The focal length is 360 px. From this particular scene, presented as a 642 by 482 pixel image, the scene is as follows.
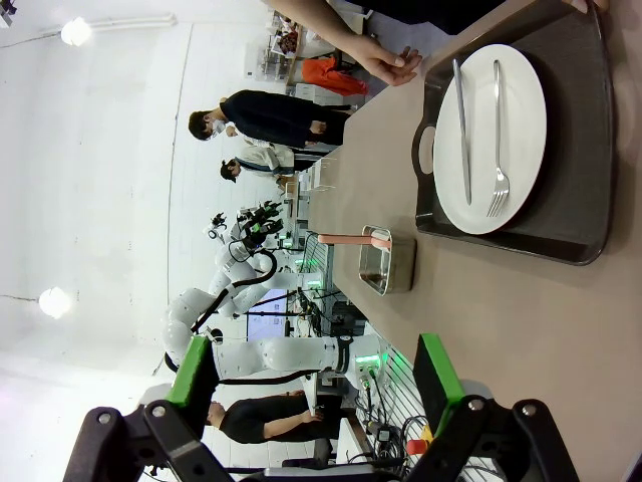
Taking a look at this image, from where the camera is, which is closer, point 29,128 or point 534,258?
point 534,258

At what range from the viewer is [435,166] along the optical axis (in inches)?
21.88

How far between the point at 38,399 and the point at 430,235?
14.202 feet

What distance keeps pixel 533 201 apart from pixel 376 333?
91.5 cm

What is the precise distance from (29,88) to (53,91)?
0.431 metres

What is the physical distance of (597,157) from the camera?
270mm

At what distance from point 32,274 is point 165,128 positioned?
2649 millimetres

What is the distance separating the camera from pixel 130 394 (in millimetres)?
3509

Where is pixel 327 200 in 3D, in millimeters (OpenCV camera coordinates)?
(40, -353, 2641)

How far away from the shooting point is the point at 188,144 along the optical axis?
4.099 m

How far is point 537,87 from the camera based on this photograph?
0.329 m

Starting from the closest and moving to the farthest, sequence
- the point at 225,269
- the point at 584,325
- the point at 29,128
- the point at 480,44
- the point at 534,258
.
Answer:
the point at 584,325, the point at 534,258, the point at 480,44, the point at 225,269, the point at 29,128

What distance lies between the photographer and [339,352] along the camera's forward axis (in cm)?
115.5

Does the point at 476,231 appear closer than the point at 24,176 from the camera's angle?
Yes

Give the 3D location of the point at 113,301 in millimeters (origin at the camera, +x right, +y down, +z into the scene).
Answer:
(-2664, 678, 4101)

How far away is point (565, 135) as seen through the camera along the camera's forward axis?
12.33 inches

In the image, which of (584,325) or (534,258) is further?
(534,258)

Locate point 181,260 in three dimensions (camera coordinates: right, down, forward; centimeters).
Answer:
(-173.9, 14.6, 425.9)

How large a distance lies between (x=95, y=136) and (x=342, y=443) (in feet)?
14.333

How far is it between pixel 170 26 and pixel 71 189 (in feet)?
7.973

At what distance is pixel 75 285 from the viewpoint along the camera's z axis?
3930mm

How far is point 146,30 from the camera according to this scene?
3.736m

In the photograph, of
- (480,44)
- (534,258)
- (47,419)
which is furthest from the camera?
(47,419)
